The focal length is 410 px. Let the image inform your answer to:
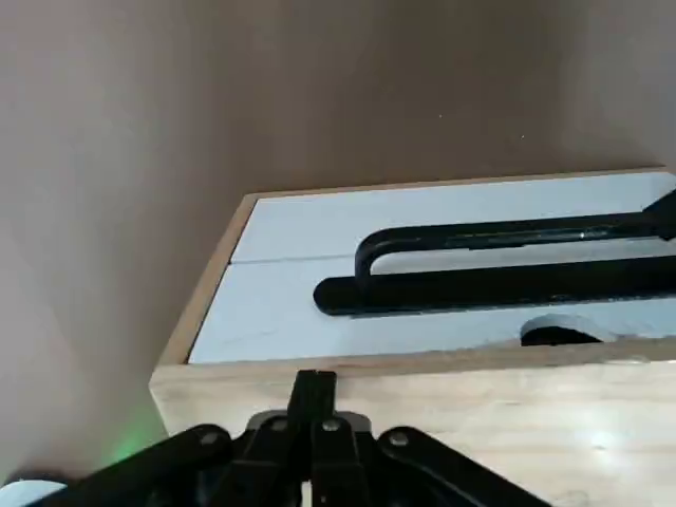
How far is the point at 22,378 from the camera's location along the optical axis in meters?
0.445

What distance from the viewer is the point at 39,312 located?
1.310 feet

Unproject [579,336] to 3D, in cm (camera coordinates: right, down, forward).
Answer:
(10.3, 3.3, 17.6)

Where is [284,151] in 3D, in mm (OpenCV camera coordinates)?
(-43, -84, 320)

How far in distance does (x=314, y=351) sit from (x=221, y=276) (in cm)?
8.3

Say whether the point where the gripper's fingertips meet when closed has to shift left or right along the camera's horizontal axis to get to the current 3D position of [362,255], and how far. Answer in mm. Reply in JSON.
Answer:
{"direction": "right", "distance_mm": 19}

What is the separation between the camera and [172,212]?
346 mm

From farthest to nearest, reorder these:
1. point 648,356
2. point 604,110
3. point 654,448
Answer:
point 604,110
point 654,448
point 648,356

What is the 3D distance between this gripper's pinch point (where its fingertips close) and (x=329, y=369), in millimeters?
11

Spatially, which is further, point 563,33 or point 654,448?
point 563,33

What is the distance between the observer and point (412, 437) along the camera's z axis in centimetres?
10.1

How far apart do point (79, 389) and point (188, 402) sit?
1.235 feet

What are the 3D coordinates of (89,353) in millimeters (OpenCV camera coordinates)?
(-263, 99, 426)

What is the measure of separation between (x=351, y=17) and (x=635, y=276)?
0.758ft

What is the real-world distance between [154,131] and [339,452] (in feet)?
0.972

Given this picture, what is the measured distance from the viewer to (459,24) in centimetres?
27.7

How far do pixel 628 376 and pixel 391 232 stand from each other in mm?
111

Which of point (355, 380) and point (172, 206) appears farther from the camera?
point (172, 206)

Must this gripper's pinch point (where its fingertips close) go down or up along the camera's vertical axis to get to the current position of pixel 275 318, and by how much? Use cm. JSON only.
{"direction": "up", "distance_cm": 2.3}

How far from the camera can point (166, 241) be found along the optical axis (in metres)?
0.360

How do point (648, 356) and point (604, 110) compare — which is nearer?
point (648, 356)

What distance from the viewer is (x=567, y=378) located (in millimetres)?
161

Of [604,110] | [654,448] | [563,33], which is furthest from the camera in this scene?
[604,110]

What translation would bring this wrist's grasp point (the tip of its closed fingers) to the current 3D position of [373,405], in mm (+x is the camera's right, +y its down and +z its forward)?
(22, 9, 12)

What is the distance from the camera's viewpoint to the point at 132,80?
0.294m

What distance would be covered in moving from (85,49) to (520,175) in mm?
337

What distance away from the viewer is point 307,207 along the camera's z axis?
0.991ft
